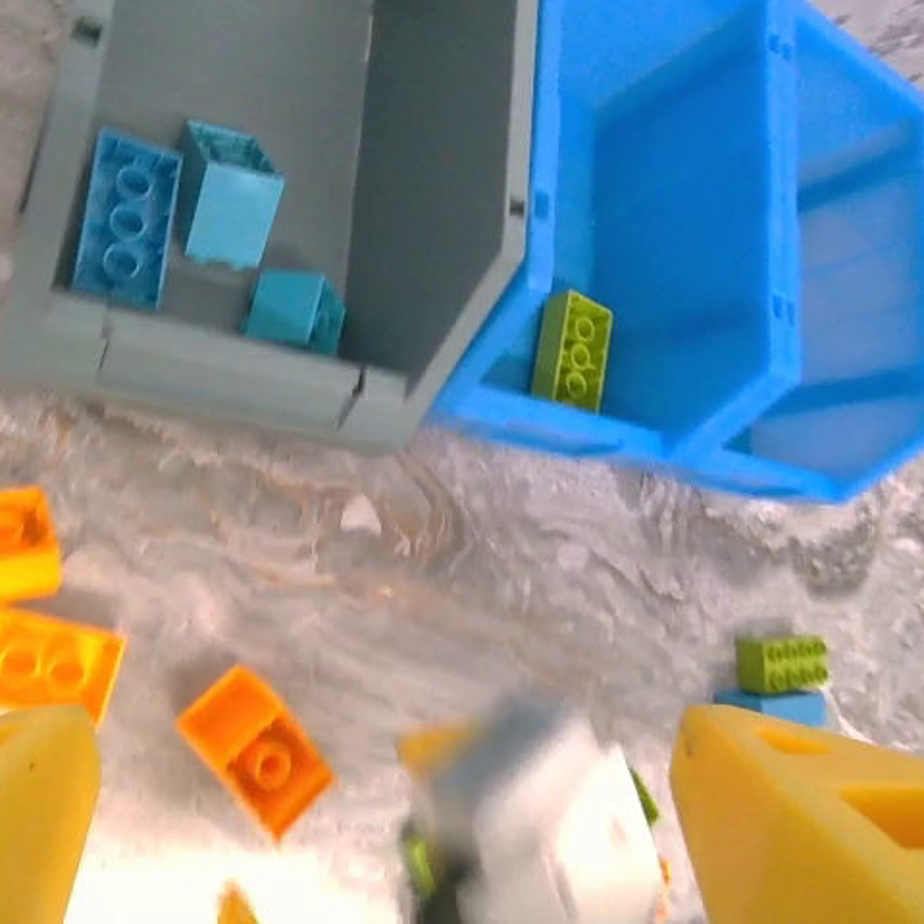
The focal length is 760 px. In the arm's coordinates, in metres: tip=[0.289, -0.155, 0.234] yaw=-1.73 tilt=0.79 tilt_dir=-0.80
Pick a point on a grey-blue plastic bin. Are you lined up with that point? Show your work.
Grey-blue plastic bin: at (441, 193)
Spot straight below the gripper: (90, 642)
Error right in the image ≈ 0.111 m
Error up in the image ≈ 0.169 m
Image right, in the arm's axes = (cos(yaw), sin(yaw)) = (cos(-1.73), sin(-1.73)) = (-0.159, -0.987)
Image up, in the arm's axes = (-sin(yaw), cos(yaw)) = (0.987, -0.159)
Move = error right × image right + error up × image up = 0.111 × (-0.159, -0.987) + 0.169 × (0.987, -0.159) = (0.149, -0.136) m
Goal = tip + move = (0.289, -0.155) + (0.149, -0.136) = (0.438, -0.291) m
Distance to move = √(0.149² + (-0.136)²) = 0.202 m
Lined up (within 0.02 m)? 0.202 ≥ 0.02, so no
